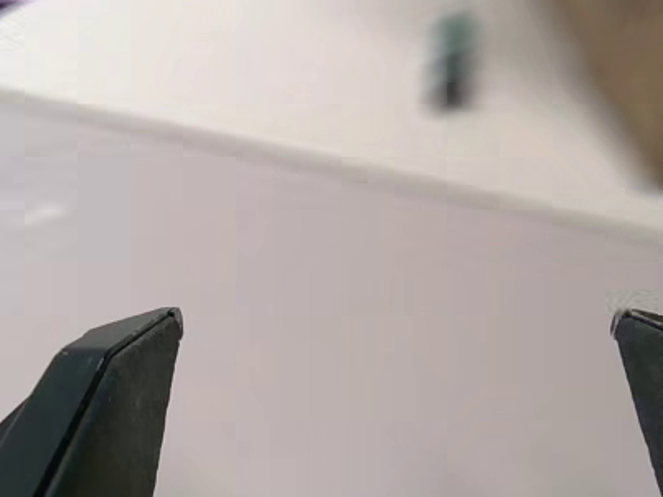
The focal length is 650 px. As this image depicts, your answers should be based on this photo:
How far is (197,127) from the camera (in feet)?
0.975

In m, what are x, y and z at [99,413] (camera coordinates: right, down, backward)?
(-0.024, 0.017, -0.068)

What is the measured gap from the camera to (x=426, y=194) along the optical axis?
0.272m

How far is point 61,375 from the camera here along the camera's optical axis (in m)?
0.071

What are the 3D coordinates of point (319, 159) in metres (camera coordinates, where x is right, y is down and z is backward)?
(-0.005, -0.038, -0.285)

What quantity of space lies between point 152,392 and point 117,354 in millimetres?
12

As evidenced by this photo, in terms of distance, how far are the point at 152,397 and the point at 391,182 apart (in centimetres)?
20.2

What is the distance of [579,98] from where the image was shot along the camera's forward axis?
1.200ft

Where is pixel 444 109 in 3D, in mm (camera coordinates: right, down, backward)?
(57, -70, -337)

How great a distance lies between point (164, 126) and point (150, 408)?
22.9 cm

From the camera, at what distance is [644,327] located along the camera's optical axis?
9.3cm

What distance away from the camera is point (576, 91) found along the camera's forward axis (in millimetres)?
372

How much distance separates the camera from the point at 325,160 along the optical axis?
0.285m

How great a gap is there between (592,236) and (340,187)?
10.3 cm

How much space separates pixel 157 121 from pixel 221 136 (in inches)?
1.23

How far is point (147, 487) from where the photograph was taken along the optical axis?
8.2cm

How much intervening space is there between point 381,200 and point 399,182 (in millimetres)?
17

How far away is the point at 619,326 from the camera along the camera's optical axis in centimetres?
10.0
